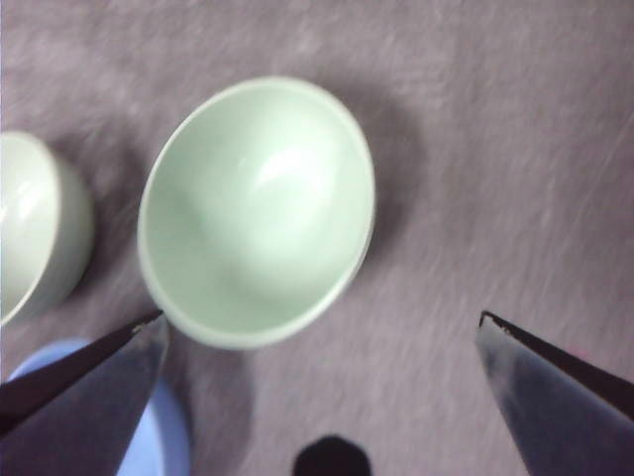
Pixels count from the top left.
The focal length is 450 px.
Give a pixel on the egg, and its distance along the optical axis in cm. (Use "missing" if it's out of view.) missing
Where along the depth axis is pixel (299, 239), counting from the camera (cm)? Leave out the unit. 27
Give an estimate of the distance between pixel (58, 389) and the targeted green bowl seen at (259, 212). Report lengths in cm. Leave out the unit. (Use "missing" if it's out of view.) 21
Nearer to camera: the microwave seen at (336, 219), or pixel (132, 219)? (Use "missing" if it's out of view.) missing
